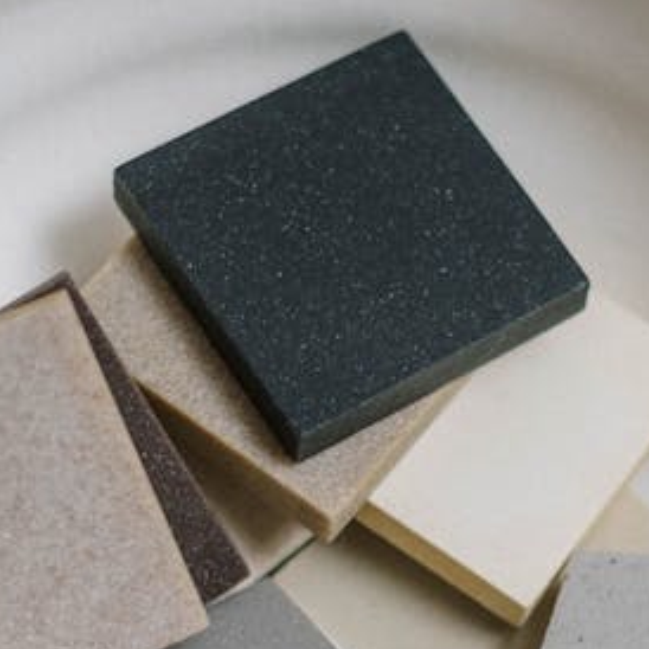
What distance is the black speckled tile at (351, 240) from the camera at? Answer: 14.0 in
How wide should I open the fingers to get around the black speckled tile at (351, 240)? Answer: 2.3 in
